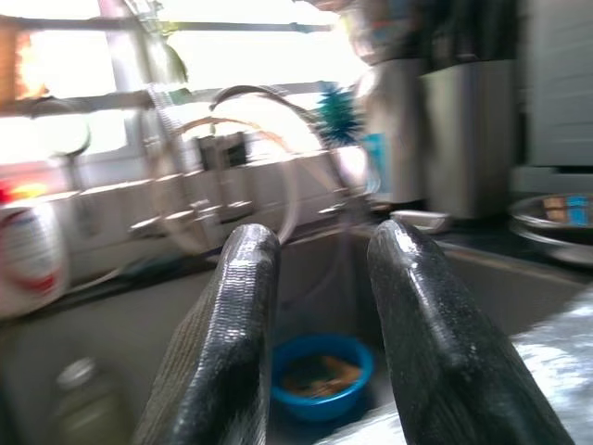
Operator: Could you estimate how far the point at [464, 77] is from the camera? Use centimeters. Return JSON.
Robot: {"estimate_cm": 50.5}
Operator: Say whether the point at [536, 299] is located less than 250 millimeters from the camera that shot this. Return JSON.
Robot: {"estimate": false}
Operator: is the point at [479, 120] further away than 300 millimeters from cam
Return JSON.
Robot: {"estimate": true}
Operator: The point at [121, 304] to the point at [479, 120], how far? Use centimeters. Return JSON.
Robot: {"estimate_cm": 55.4}
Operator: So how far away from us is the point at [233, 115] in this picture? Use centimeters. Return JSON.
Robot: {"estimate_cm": 54.8}
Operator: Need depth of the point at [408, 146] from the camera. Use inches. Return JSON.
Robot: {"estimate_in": 22.9}
